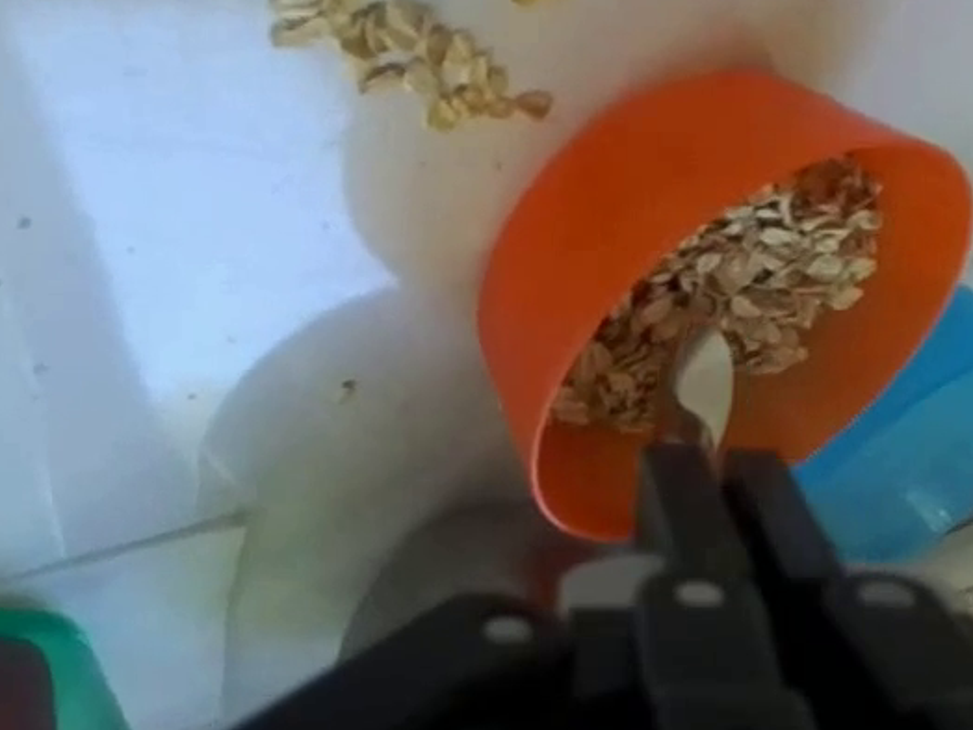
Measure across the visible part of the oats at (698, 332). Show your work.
Physical span ~ 9.0 cm
Opposite edges: (570, 424), (880, 203)
Span in the image = sqrt((880 - 570)**2 + (424 - 203)**2) = 381 px
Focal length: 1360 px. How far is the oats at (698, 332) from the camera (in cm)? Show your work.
Distance = focal length * physical span / span in the image = 1360 * 9.0 / 381 = 32.1 cm
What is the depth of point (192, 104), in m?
0.241
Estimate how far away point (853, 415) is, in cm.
34.7
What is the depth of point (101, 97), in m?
0.231
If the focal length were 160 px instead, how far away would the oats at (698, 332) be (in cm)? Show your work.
Distance = focal length * physical span / span in the image = 160 * 9.0 / 381 = 3.8 cm
